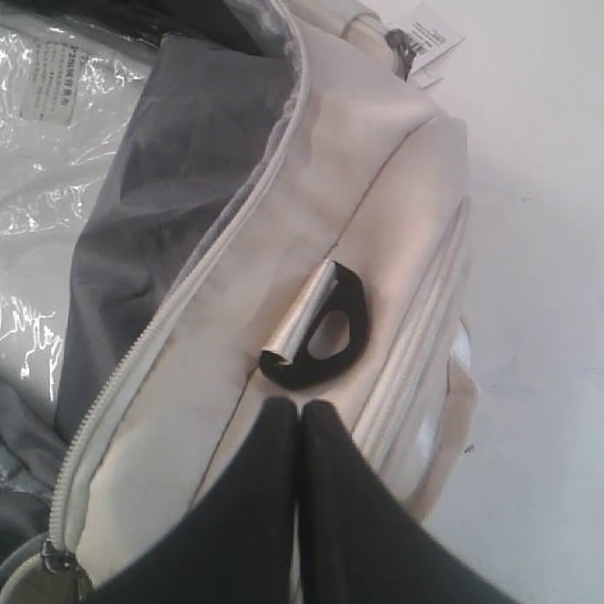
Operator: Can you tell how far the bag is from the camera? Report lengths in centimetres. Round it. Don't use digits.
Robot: twenty-three centimetres
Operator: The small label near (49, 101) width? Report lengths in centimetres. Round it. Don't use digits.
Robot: three centimetres
